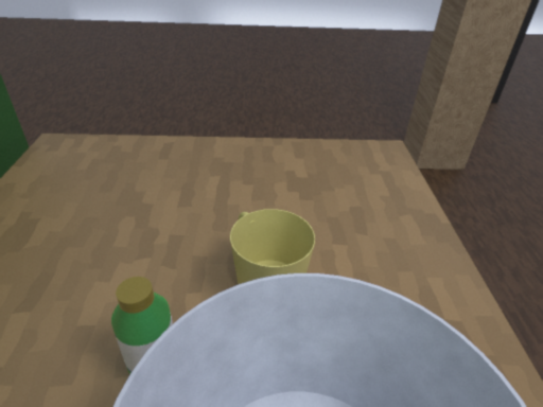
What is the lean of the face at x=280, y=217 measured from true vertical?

about 5 degrees

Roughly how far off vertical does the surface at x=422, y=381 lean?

about 10 degrees

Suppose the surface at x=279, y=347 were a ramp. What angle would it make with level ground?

about 80 degrees

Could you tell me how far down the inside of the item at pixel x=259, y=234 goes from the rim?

about 3.1 inches

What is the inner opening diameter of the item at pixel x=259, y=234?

about 3.7 inches

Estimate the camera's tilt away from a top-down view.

about 52 degrees

